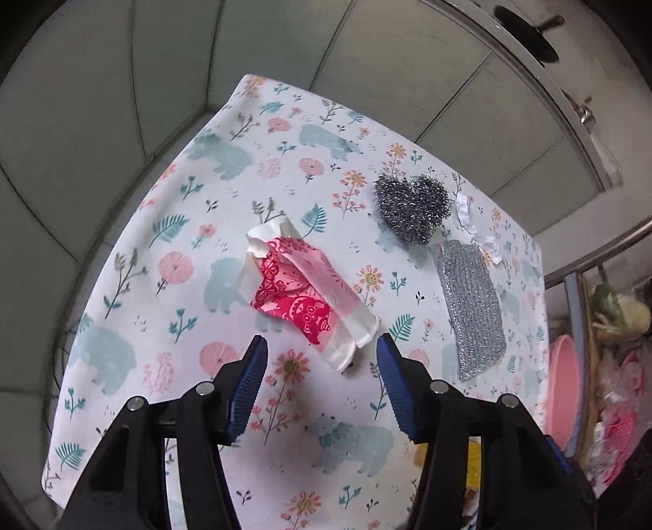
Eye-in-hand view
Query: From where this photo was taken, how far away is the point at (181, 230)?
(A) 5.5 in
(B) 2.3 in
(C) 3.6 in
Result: (A)
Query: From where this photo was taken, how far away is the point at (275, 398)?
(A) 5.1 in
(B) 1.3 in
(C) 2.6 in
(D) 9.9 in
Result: (A)
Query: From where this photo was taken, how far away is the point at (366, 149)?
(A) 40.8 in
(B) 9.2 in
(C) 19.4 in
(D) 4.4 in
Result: (B)
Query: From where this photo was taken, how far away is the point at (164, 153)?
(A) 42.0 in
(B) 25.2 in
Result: (B)
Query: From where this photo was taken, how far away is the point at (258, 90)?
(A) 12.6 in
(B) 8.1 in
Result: (B)
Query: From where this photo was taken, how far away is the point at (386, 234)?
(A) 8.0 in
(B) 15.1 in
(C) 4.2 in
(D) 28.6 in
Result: (A)
